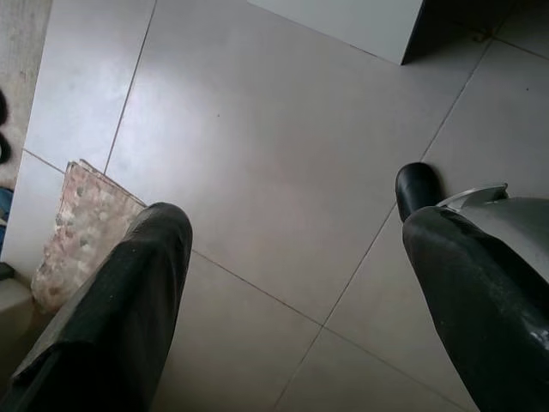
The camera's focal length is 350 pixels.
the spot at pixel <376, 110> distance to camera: 608 millimeters
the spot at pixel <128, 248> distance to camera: 72 millimeters
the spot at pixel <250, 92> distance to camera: 657 millimeters
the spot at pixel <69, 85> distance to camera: 760 millimeters
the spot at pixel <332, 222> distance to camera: 672 millimeters
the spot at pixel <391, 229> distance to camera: 647 millimeters
